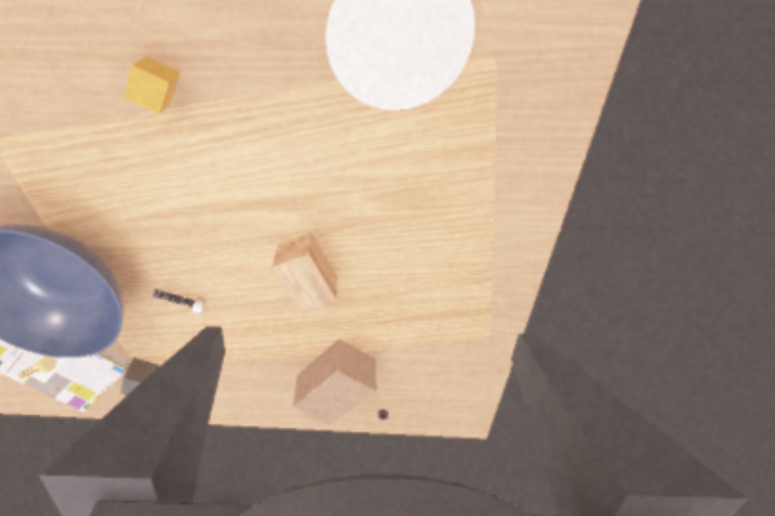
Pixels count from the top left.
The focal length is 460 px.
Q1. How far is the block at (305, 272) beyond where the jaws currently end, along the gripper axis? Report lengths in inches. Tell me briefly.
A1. Approximately 8.8 inches.

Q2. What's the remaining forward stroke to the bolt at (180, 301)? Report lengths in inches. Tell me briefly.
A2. The bolt at (180, 301) is 9.9 inches ahead.

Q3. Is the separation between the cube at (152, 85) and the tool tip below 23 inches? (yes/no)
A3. Yes

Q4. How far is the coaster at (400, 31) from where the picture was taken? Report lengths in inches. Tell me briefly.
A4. The camera is 12.5 inches from the coaster.

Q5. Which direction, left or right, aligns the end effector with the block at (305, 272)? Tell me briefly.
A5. Left, I think.

